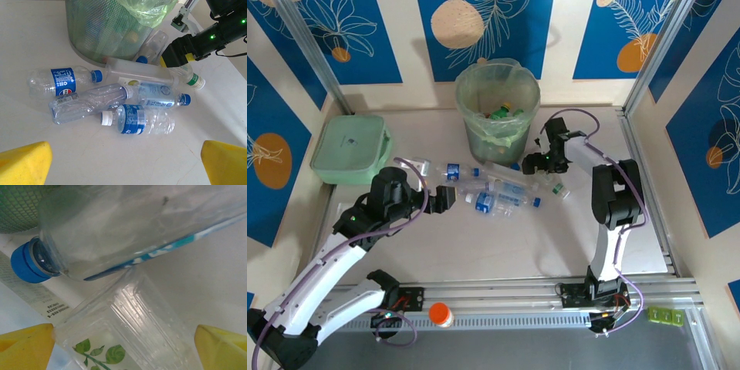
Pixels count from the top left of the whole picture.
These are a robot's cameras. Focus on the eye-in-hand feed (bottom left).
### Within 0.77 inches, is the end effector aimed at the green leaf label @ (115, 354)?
no

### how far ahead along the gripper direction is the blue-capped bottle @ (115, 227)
approx. 0.4 inches

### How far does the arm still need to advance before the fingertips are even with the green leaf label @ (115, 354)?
approx. 0.7 inches

